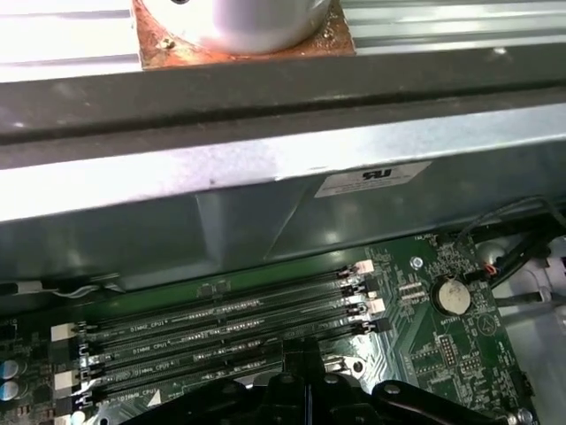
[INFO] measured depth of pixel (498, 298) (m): 0.227
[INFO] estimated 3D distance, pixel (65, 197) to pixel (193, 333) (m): 0.149
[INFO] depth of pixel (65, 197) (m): 0.043
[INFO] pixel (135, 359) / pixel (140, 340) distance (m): 0.009
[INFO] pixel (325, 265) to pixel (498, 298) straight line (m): 0.124
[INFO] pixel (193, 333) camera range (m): 0.177
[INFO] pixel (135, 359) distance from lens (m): 0.169
